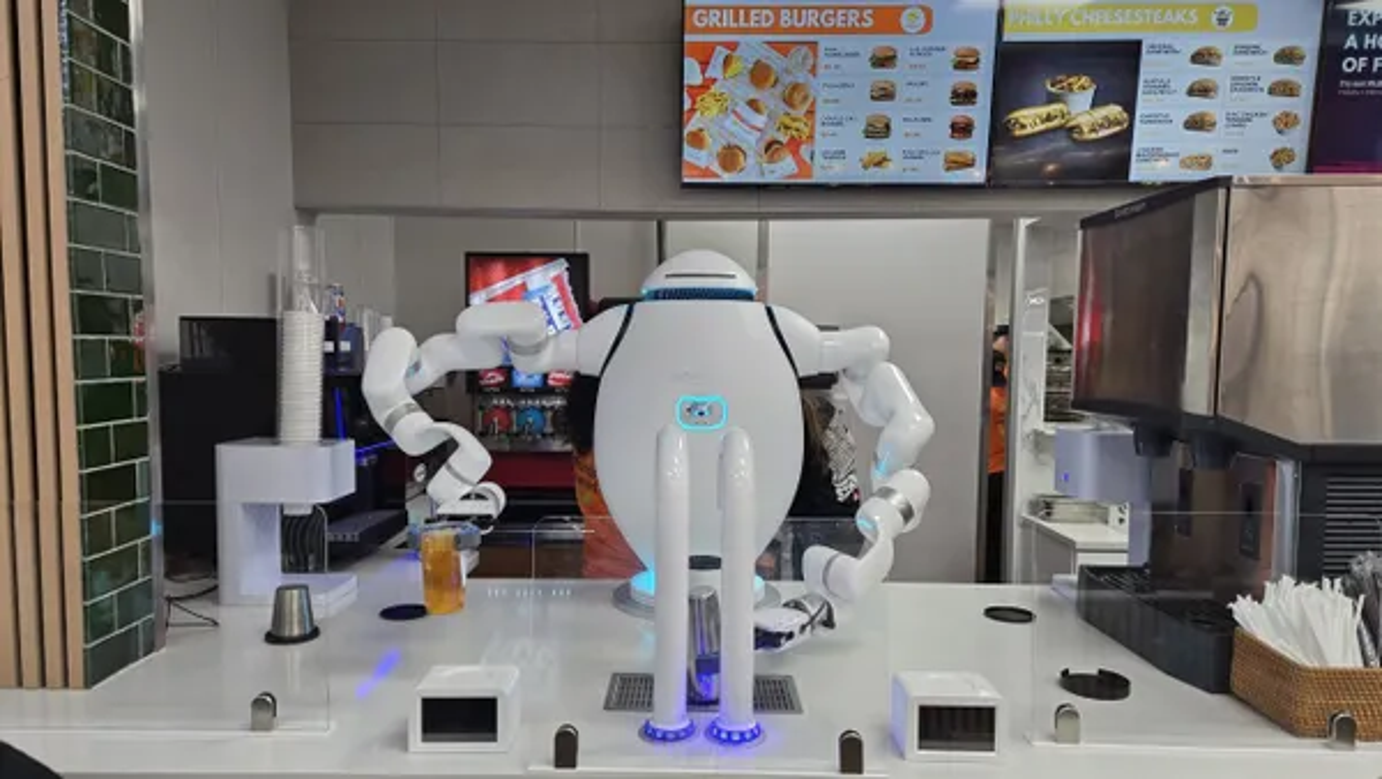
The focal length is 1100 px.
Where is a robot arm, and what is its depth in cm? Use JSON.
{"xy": [887, 469], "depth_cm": 183.2}
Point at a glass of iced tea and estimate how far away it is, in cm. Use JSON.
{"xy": [441, 570], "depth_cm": 194.3}
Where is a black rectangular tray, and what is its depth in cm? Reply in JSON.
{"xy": [1162, 625], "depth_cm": 167.4}
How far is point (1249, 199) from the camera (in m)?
1.62
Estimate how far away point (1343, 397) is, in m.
1.61
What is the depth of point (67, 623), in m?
1.60
